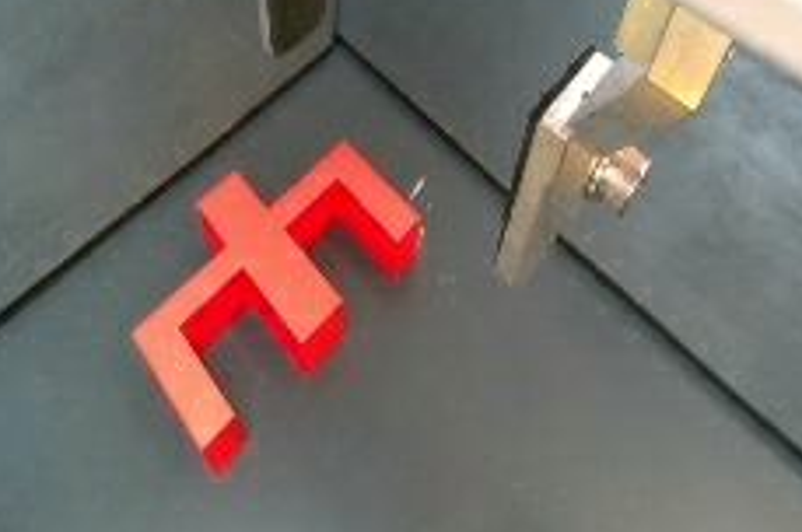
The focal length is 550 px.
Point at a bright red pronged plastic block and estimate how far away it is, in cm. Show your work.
Location: (260, 260)
Endpoints: (207, 240), (328, 352)
Size in pixels = √((328 - 207)² + (352 - 240)²) = 165 px
True size ≈ 9.7 cm
Depth = focal length · true size / size in pixels = 550 · 9.7 / 165 = 32.3 cm
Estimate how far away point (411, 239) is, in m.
0.334
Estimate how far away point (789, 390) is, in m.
0.290
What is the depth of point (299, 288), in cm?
30.5
